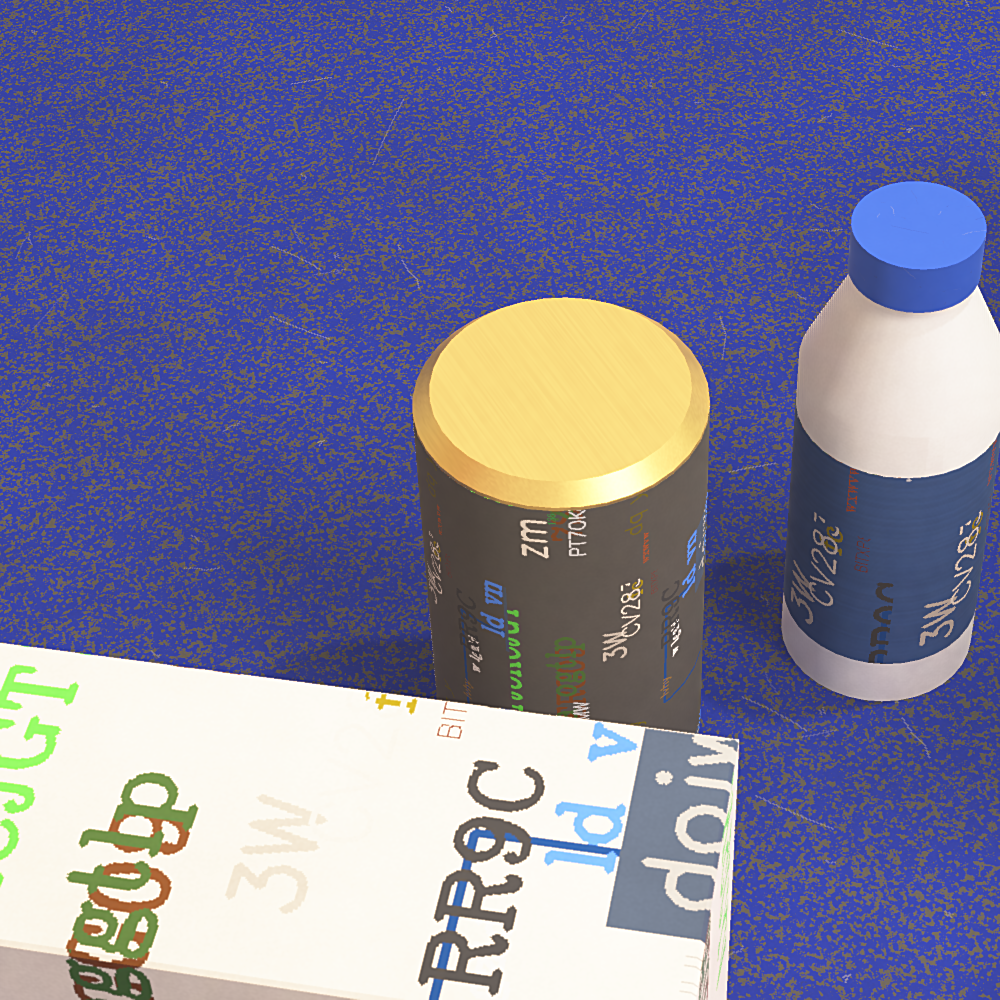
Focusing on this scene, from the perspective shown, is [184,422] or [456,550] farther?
[184,422]

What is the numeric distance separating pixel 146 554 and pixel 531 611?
0.545 ft

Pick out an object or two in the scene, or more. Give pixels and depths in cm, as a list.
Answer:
- can (566,513): 55.5 cm

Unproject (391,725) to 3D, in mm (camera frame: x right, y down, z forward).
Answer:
(-19, 40, 458)

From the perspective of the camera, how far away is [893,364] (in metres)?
0.588

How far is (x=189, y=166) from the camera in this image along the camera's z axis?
0.822 meters

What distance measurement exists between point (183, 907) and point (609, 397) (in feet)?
0.594

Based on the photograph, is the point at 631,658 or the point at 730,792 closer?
the point at 730,792

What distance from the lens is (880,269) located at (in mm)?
574

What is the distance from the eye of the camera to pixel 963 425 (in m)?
0.595

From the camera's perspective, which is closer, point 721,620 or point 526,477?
point 526,477

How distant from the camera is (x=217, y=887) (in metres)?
0.436

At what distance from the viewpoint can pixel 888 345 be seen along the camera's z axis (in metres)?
0.586

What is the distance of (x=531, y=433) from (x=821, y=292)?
23.0 centimetres

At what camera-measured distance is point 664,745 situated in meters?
0.453

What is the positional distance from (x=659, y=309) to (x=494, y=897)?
14.19 inches

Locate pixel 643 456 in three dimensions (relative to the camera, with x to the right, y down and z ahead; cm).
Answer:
(3.1, -0.9, 55.7)

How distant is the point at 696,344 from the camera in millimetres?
757
